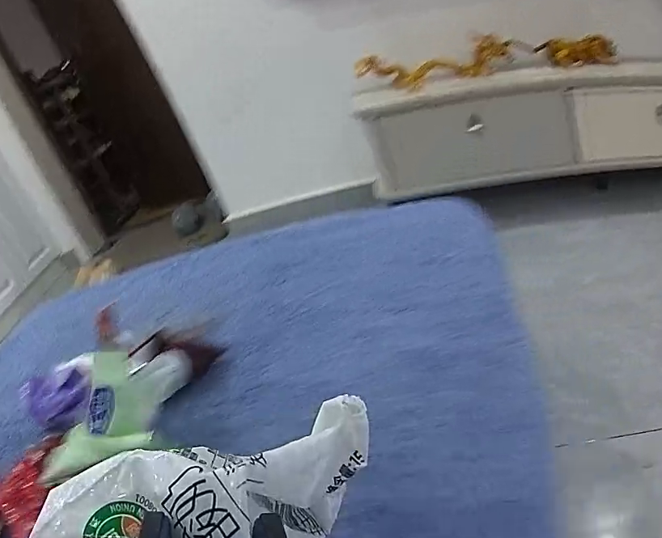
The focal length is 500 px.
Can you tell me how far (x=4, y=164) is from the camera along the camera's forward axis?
2.169 meters

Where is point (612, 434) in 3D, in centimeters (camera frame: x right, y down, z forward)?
(50.0, 23.6, 72.8)

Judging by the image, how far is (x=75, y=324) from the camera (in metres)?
0.504

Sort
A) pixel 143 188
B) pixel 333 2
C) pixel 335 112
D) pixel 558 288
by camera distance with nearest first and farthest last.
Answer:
pixel 558 288
pixel 333 2
pixel 335 112
pixel 143 188

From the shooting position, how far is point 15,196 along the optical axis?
2214 millimetres

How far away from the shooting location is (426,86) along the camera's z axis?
141.8 cm

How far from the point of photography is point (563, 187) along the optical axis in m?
1.610

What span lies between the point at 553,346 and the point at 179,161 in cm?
228.6

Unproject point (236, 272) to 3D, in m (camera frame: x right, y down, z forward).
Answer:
(-0.090, 0.003, 0.475)

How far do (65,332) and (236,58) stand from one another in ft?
4.476

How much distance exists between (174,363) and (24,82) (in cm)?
273.5

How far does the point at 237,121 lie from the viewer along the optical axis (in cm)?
172.1

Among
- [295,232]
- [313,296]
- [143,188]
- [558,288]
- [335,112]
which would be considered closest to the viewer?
[313,296]

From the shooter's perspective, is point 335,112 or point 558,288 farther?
point 335,112

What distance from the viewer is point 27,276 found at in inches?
85.57

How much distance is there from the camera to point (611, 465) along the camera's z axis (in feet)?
2.214

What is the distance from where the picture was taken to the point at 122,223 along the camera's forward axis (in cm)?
288.7

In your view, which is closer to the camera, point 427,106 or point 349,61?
point 427,106

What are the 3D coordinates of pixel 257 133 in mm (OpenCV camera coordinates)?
(-237, -492, 1737)

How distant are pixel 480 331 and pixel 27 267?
2470 millimetres

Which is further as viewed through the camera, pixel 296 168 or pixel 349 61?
pixel 296 168

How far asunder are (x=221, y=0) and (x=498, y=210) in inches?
43.76

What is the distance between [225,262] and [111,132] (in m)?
2.677
